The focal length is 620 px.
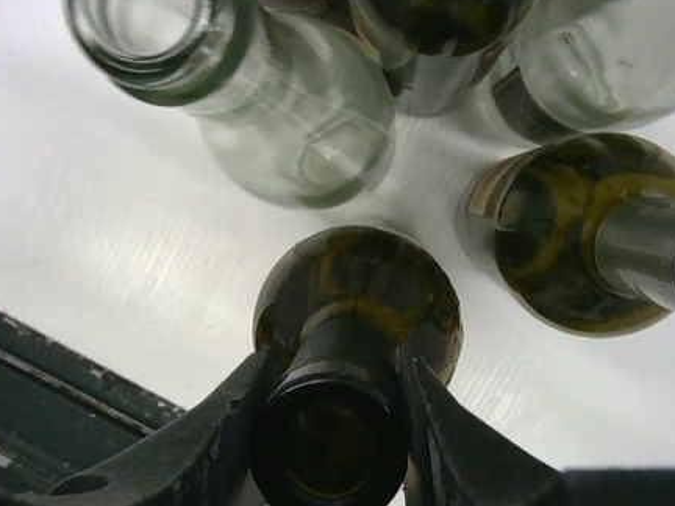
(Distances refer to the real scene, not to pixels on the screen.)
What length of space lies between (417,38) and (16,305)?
0.35m

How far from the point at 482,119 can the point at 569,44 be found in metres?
0.16

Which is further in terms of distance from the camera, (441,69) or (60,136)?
(60,136)

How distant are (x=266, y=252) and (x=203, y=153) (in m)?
0.08

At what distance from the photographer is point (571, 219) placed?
192mm

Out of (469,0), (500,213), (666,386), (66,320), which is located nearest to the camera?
(469,0)

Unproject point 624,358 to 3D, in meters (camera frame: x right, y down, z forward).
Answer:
(0.191, 0.070, 0.396)

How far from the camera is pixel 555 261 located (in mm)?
200

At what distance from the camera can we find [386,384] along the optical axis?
11.9cm

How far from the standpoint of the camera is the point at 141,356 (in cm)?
42.9

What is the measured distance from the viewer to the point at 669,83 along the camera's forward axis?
0.710 ft

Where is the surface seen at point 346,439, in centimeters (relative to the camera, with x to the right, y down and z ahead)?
(0.1, 2.8, 9.0)

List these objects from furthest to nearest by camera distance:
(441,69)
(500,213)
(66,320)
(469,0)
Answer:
(66,320), (441,69), (500,213), (469,0)

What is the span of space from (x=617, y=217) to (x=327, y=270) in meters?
0.09

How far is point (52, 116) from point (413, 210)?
249mm

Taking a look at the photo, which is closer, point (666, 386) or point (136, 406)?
point (666, 386)

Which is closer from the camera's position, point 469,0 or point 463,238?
point 469,0

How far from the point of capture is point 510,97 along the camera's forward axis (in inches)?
12.64

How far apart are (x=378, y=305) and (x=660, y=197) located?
0.09 metres

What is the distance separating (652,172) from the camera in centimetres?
19.1

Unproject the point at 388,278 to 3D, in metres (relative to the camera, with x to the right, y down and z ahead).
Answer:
(0.017, 0.008, 0.199)

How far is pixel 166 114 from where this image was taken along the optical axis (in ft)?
1.35

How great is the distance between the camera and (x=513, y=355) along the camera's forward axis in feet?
1.32
